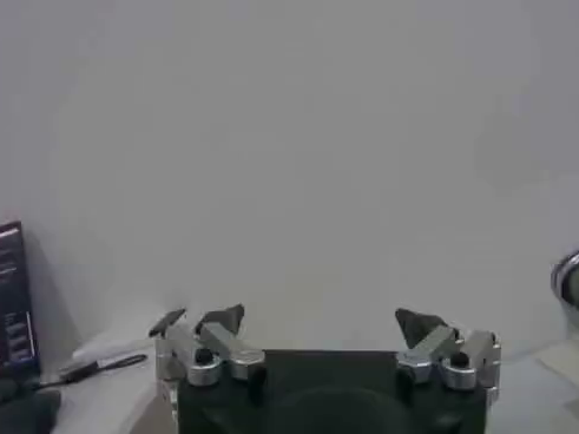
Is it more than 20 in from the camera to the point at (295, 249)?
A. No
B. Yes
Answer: B
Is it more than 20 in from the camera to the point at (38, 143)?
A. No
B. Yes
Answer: B
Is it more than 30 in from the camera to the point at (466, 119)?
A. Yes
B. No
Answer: B
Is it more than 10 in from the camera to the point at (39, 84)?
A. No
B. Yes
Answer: B
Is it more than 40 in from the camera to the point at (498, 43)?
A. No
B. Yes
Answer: A
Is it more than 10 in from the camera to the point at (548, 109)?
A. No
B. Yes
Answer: B
